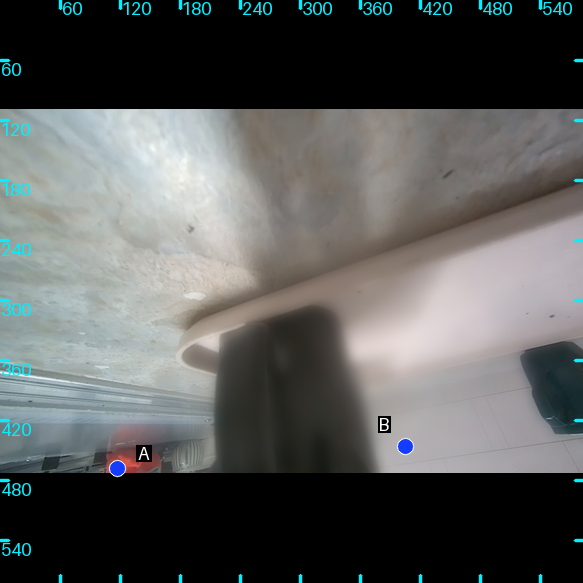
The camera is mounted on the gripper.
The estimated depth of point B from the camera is 66 cm.
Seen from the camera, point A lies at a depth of 60 cm.
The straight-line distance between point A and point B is 79 cm.
